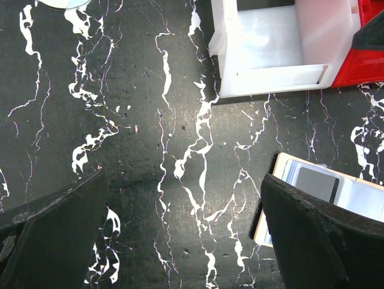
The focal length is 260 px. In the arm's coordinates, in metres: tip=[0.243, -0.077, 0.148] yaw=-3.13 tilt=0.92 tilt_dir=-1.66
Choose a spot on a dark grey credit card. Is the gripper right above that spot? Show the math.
Dark grey credit card: pixel (317, 183)
Spot straight below the gripper: (169, 168)
Offset right in the image ≈ 0.163 m
Offset up in the image ≈ -0.018 m
Image right, in the arm's axes = (cos(yaw), sin(yaw)) = (cos(-3.13), sin(-3.13)) = (-1.000, -0.012)
Image up, in the arm's axes = (-sin(yaw), cos(yaw)) = (0.012, -1.000)
Move = offset right × image right + offset up × image up = 0.163 × (-1.000, -0.012) + (-0.018) × (0.012, -1.000) = (-0.163, 0.016) m
New position = tip + move = (0.243, -0.077) + (-0.163, 0.016) = (0.080, -0.061) m
Length of the move = √((-0.163)² + 0.016²) = 0.164 m
Lined up (within 0.02 m)? 0.164 ≥ 0.02, so no
